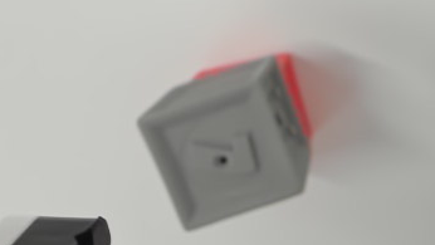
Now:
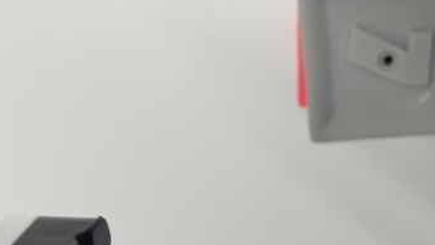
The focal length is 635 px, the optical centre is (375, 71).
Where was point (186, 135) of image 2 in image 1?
[148, 226]
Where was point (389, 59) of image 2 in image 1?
[223, 159]
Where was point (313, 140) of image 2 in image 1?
[186, 229]
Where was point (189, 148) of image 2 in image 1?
[153, 236]
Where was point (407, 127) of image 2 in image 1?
[252, 203]
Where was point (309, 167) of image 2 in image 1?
[250, 228]
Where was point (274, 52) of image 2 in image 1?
hidden
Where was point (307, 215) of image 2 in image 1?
out of view
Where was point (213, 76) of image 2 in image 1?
[154, 176]
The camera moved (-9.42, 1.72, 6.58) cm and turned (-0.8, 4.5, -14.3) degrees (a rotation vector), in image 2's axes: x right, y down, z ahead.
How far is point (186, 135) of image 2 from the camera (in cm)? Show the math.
Match in image 1: (148, 226)
Lens distortion: small
With the camera's turn undone = (148, 226) rotated by (0.8, -4.5, 14.3) degrees = (60, 153)
Shift in x = 60 - 186 = -126 px
Pixels from centre = 60 - 375 = -315 px
Depth = (focal length · move right - pixels from centre · move ahead) / shift = (635 · (-9.42) - (-315) · 6.58) / (-126) = (-5981.7 - (-2072.7)) / (-126) = -3909 / (-126) = 31.0 cm
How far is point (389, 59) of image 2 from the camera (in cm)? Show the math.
Match in image 1: (223, 159)
Lens distortion: small
With the camera's turn undone = (223, 159) rotated by (0.8, -4.5, 14.3) degrees = (153, 105)
Shift in x = 153 - 389 = -236 px
Pixels from centre = 153 - 375 = -222 px
Depth = (focal length · move right - pixels from centre · move ahead) / shift = (635 · (-9.42) - (-222) · 6.58) / (-236) = (-5981.7 - (-1460.76)) / (-236) = -4520.94 / (-236) = 19.2 cm
